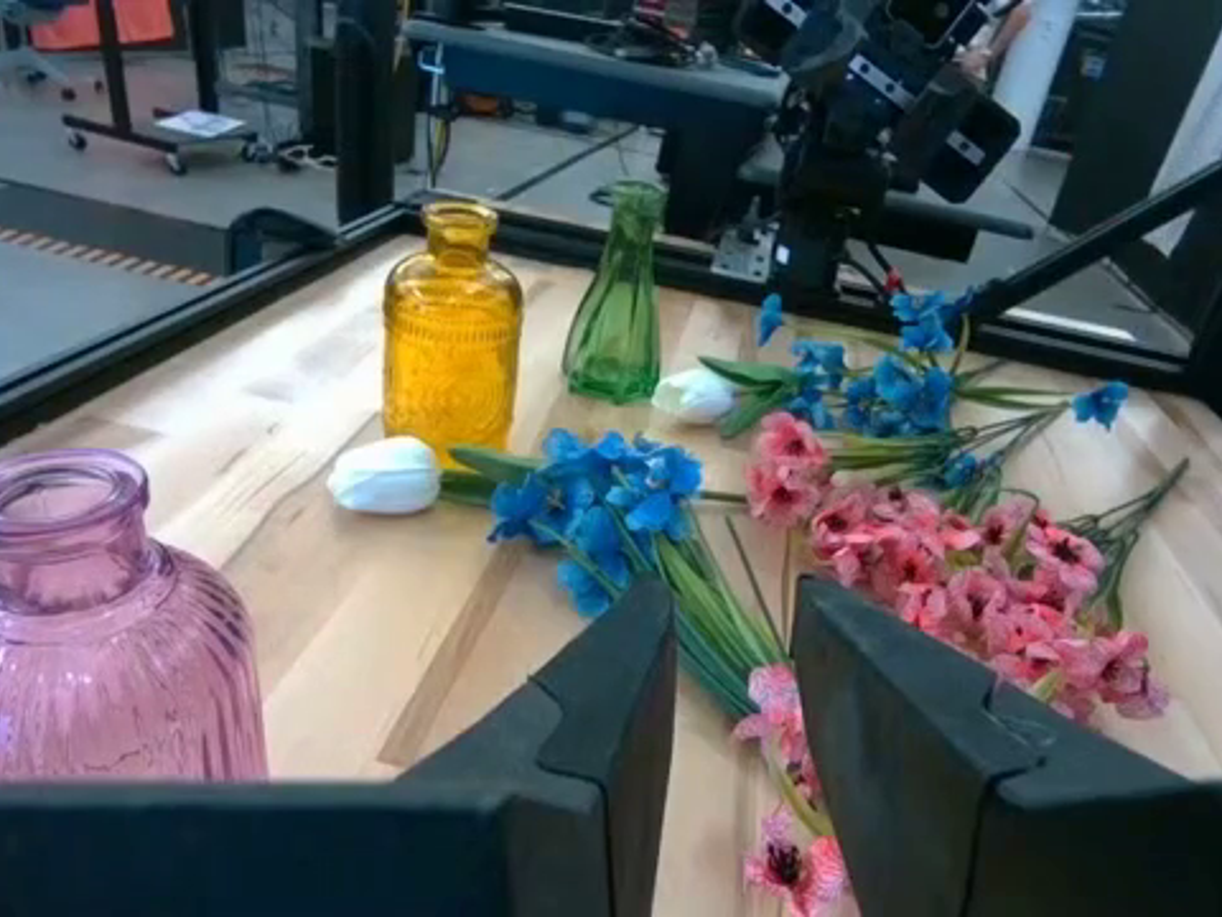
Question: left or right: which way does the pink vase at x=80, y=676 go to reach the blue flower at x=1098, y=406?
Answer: right

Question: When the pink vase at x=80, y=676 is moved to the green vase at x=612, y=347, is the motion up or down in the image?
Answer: up

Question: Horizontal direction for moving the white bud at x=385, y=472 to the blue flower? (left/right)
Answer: right

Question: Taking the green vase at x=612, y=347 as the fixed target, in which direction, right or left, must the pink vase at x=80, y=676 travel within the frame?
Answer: right

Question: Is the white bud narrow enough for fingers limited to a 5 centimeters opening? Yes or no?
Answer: yes

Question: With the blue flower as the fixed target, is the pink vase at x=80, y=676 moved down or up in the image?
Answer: up

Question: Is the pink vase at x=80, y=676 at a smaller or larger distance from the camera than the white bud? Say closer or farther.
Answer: closer

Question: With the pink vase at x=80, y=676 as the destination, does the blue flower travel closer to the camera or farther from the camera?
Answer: closer

